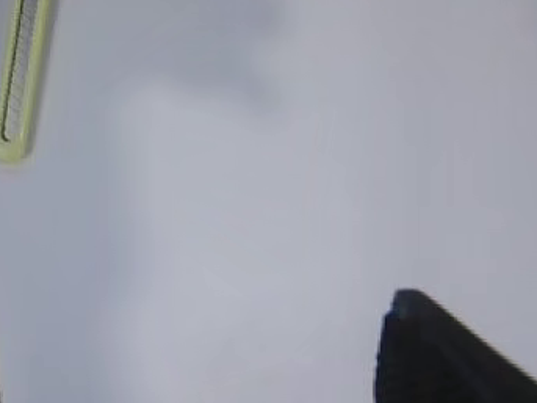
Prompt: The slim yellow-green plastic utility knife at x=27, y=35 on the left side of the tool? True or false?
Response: true

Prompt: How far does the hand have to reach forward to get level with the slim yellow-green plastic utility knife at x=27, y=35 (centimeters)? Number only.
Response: 22.0

